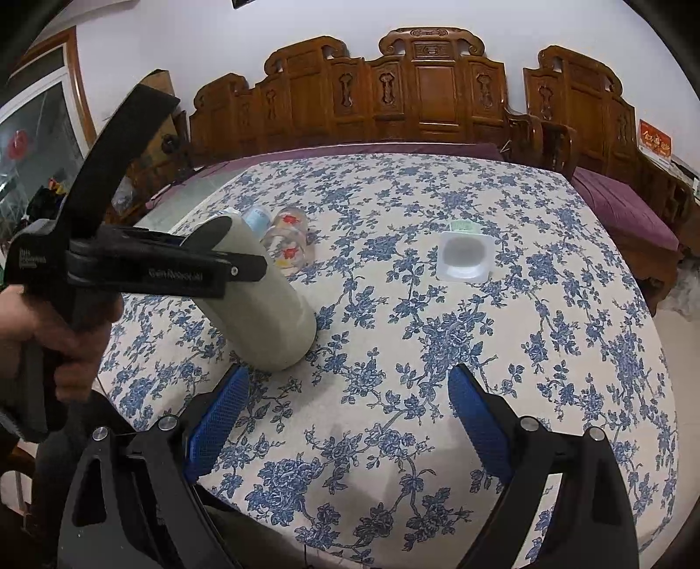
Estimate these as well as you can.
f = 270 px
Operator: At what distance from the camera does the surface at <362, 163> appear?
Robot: Looks like 63.8 centimetres.
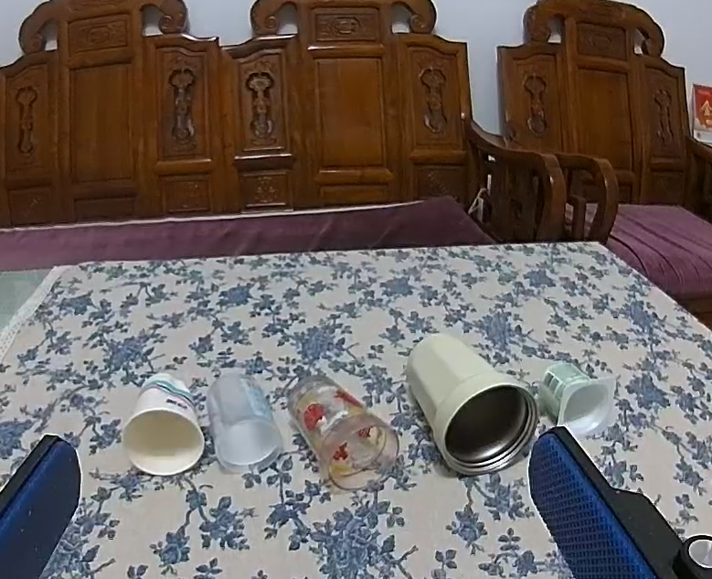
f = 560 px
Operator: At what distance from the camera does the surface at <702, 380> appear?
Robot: Looks like 58.7 centimetres.
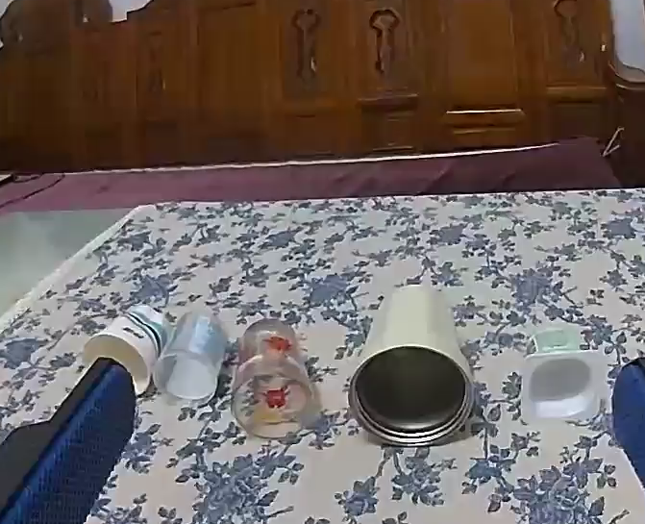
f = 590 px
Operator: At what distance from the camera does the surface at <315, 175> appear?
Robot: Looks like 144.0 centimetres.
